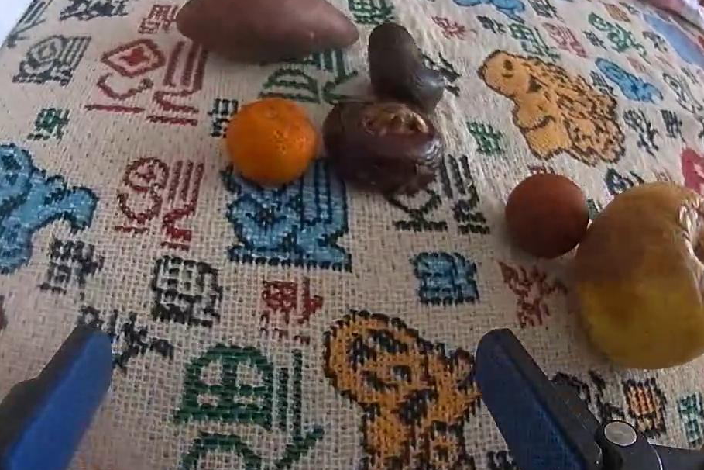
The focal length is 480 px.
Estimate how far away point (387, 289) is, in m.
0.15
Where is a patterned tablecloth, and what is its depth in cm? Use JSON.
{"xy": [266, 306], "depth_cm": 14.1}
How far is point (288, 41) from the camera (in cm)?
20.4
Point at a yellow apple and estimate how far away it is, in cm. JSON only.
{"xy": [657, 275], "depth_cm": 10.7}
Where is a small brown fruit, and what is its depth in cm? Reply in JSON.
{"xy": [547, 215], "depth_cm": 14.9}
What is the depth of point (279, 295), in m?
0.14
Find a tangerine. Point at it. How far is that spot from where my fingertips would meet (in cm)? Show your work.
Where the fingertips would meet: pixel (289, 323), depth ~ 13.1 cm
Tangerine: pixel (272, 139), depth ~ 15.7 cm
Ahead = object depth - fingertip depth = 15.7 - 13.1 = 2.6 cm
Right of the fingertips ~ -0.6 cm
Down from the fingertips ~ -5.4 cm
Distance = sqrt(ahead**2 + right**2 + down**2) = sqrt(2.6**2 + (-0.6)**2 + (-5.4)**2) = 6.0 cm
